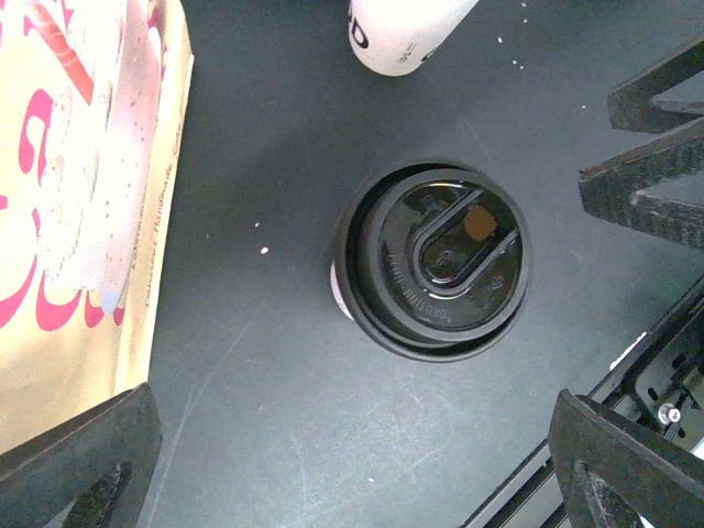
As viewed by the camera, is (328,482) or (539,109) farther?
(539,109)

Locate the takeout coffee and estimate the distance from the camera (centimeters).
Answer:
(431,261), 17.7 centimeters

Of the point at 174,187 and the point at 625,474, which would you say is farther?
the point at 174,187

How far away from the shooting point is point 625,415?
0.32 metres

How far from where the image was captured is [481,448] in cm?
29.5

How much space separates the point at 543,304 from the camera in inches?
12.52

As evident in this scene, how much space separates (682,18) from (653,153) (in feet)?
1.25

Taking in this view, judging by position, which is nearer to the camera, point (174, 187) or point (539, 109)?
point (174, 187)

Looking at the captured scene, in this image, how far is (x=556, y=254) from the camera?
0.32m

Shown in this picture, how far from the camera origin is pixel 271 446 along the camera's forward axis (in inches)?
10.54

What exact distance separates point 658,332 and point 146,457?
373mm

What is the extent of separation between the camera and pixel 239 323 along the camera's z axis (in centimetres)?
27.2

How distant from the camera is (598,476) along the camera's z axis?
7.8 centimetres

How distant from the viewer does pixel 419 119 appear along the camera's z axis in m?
0.31

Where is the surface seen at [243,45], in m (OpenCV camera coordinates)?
(-0.075, -0.151, 0.293)

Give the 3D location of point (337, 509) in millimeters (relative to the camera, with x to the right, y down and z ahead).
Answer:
(-10, 154, 272)

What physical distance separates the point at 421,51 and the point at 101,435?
28.1 centimetres

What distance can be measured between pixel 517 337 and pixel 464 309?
15.7cm
